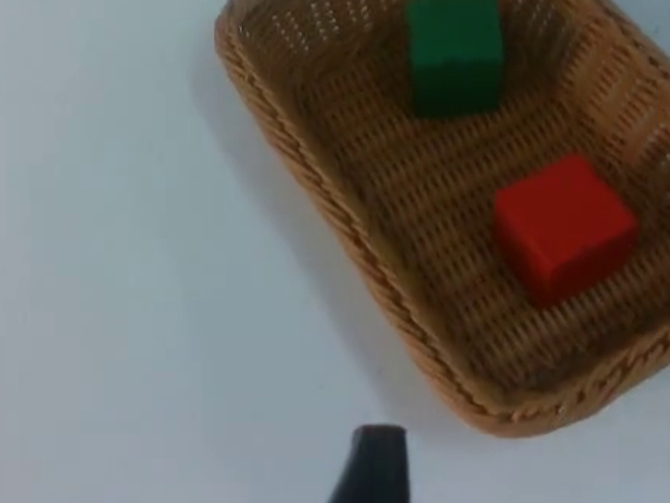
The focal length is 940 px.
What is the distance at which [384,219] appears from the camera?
0.508 metres

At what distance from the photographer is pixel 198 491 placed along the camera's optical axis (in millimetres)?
459

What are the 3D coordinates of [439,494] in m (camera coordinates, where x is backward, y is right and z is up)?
(-0.449, 0.050, -0.116)

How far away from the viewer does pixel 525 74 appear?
1.795 feet

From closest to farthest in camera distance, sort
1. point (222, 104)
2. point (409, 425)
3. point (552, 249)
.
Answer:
point (552, 249)
point (409, 425)
point (222, 104)

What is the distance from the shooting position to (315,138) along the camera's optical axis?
53.2cm

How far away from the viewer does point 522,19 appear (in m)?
0.548

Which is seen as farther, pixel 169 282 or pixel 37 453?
pixel 169 282

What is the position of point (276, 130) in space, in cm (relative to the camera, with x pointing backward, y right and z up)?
(-47.6, -3.0, 6.2)

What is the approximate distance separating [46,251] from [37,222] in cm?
2.1

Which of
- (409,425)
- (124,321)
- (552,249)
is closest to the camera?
(552,249)

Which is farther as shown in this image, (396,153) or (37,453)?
(396,153)

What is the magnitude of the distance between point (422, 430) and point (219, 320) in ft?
0.402

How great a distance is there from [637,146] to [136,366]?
0.290m

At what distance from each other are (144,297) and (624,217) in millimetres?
253

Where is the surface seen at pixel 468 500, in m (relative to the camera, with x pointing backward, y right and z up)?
(-0.447, 0.063, -0.118)

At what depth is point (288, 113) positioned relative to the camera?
1.583 feet

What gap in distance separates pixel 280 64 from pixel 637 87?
7.81 inches

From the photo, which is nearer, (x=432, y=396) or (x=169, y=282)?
(x=432, y=396)

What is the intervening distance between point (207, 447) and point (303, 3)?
25.0 cm

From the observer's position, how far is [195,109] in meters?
0.569

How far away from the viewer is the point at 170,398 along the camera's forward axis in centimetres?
48.3

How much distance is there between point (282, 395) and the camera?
18.84 inches
